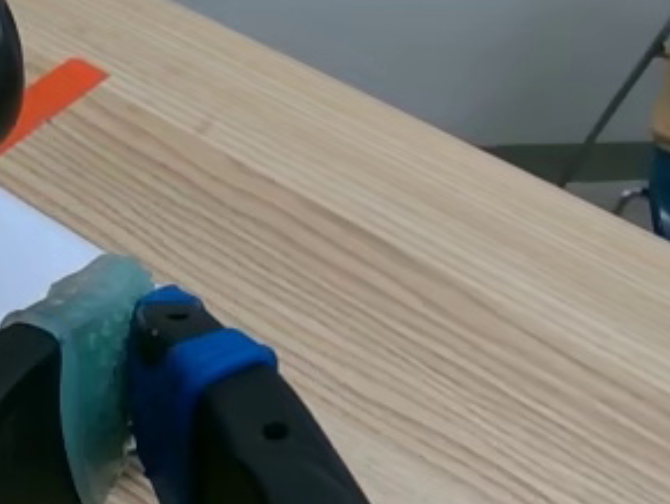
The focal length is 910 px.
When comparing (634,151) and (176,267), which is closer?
(176,267)

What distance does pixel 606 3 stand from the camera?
4.021 feet

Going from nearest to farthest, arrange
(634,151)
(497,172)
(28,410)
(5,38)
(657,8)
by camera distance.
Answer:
(28,410) < (5,38) < (497,172) < (657,8) < (634,151)

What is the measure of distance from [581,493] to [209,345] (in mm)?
213

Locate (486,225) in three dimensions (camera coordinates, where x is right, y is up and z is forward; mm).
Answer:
(58, 10, 366)

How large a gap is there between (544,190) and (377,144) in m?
0.07

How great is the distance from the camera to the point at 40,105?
1.201 feet

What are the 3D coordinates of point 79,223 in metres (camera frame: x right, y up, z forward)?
(-0.093, 0.011, 0.323)

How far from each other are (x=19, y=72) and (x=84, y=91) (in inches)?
8.17

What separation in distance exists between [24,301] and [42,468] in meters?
0.14

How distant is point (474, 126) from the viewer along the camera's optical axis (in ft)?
4.49

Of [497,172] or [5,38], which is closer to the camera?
[5,38]

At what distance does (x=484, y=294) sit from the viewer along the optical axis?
339 millimetres

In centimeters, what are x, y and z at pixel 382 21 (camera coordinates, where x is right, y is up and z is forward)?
(6.0, 30.9, 125.8)

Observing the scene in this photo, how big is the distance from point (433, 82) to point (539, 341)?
3.386ft

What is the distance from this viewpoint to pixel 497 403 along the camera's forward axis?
0.999 feet

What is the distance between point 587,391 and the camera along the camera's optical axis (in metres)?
0.32

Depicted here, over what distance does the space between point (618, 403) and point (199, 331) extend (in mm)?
238

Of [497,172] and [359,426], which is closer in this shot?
[359,426]

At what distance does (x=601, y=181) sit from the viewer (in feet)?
4.74

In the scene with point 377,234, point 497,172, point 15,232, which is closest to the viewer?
point 15,232

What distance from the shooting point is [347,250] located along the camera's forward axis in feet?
1.12

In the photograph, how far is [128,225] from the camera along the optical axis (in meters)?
0.33
